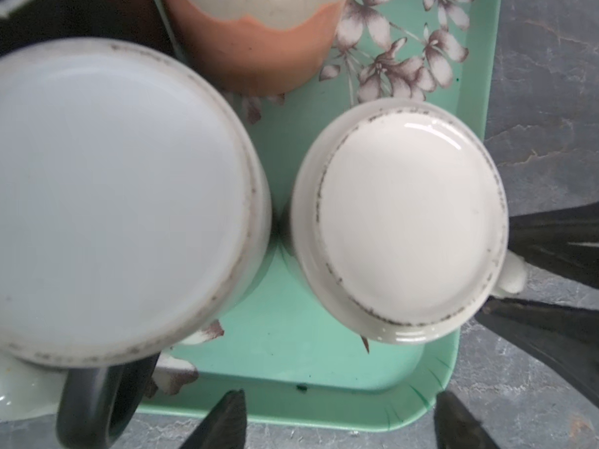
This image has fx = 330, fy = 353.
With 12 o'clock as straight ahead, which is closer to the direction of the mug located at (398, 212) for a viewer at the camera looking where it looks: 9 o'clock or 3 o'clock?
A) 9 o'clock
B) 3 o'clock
B
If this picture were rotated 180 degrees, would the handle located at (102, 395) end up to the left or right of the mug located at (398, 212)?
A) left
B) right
B
